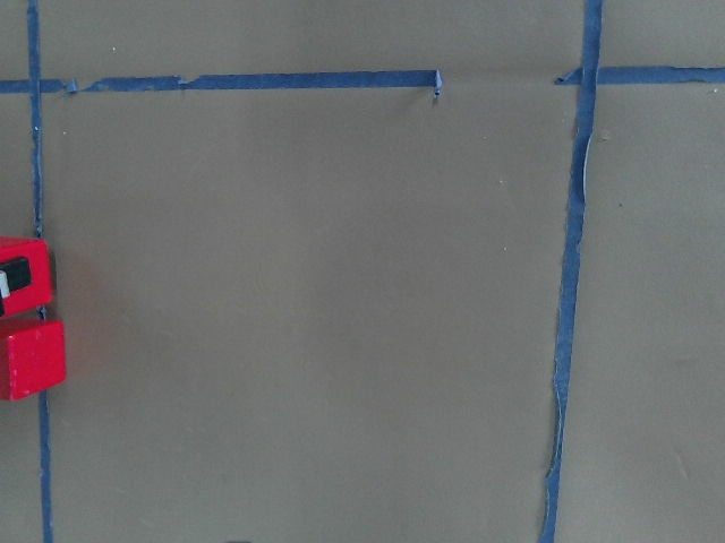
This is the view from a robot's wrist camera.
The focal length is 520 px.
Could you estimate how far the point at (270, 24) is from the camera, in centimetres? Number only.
35.5

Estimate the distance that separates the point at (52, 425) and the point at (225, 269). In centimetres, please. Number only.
20.8

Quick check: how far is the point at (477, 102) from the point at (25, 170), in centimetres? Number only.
34.7

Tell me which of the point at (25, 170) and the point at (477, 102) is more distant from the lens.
point at (25, 170)

